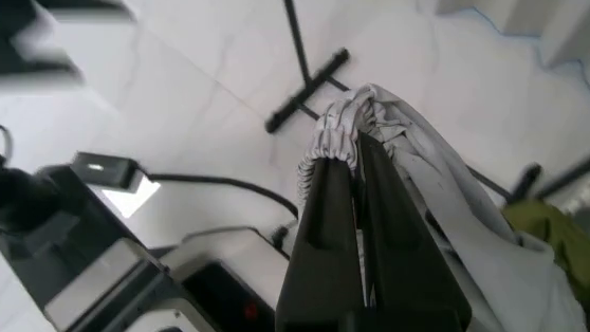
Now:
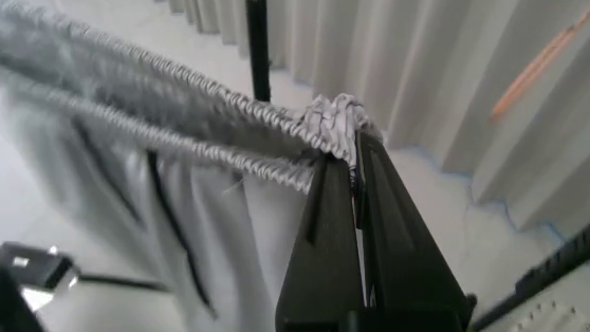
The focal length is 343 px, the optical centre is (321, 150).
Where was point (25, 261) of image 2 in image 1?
[99, 167]
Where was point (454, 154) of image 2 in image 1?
[519, 10]
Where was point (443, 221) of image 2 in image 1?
[504, 90]
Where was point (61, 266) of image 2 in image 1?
[129, 170]
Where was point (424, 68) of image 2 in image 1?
out of view
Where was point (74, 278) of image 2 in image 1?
[143, 178]
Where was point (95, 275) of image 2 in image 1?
[161, 174]
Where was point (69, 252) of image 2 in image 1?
[133, 156]
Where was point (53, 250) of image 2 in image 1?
[119, 156]
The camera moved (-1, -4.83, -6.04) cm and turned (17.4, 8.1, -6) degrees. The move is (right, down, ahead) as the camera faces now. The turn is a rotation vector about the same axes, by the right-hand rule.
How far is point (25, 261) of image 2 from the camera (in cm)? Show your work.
Match in image 1: (99, 167)
Lens distortion: too large to triangulate
Estimated depth ≈ 98.3 cm
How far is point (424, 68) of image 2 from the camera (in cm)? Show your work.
Match in image 1: out of view, so can't triangulate
Estimated depth ≈ 119.6 cm
